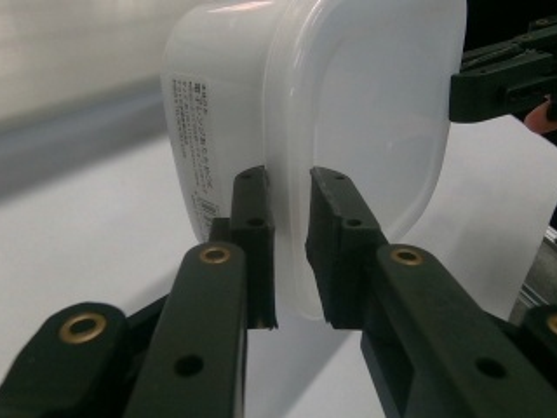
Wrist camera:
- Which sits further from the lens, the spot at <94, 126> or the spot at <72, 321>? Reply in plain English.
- Looks like the spot at <94, 126>.
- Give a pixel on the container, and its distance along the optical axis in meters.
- <312, 131>, 0.121 m
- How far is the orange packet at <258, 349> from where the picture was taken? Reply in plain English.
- I can't tell, because I don't see any orange packet.
